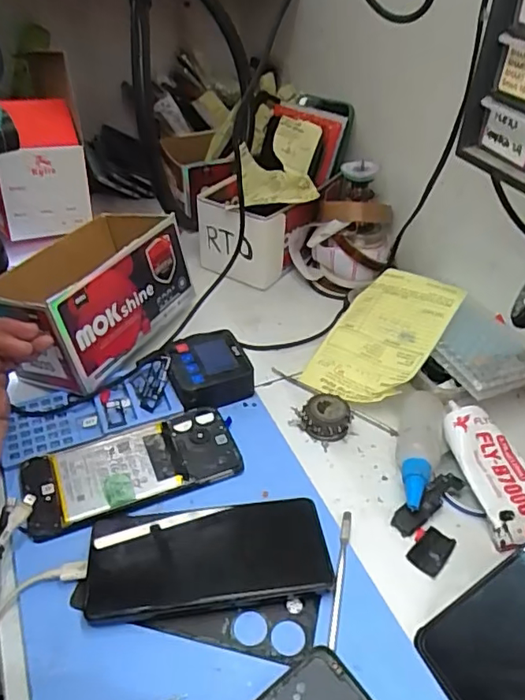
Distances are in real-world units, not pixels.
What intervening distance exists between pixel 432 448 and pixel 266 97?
54.7cm

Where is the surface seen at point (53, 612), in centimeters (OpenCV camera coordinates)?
(-13.5, 17.0, 36.4)

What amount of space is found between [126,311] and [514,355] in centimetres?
35.9

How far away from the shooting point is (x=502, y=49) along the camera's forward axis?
348 millimetres

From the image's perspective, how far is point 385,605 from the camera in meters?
0.374

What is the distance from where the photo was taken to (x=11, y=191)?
0.613 m

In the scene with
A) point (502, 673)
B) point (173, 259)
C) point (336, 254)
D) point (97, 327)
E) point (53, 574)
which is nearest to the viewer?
point (502, 673)

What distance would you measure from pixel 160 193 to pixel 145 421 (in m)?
0.413

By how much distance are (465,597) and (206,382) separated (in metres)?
0.255

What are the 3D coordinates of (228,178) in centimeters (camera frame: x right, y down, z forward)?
(-4.1, -20.7, 67.6)

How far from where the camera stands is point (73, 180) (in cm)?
63.4

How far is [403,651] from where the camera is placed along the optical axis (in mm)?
350

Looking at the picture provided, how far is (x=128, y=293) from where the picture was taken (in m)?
0.515

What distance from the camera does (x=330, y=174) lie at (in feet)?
2.188

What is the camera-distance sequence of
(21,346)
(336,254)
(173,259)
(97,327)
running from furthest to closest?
(336,254) > (173,259) > (97,327) > (21,346)

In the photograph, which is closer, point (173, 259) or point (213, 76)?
point (173, 259)

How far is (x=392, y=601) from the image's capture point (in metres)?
0.374

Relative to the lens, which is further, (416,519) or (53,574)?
(416,519)

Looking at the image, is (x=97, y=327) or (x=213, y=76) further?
(x=213, y=76)

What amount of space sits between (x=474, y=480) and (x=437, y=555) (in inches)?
2.66

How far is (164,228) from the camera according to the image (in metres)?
0.548

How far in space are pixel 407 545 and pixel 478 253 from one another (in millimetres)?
283

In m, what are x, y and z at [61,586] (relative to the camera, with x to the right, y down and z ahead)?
(-0.134, 0.157, 0.373)
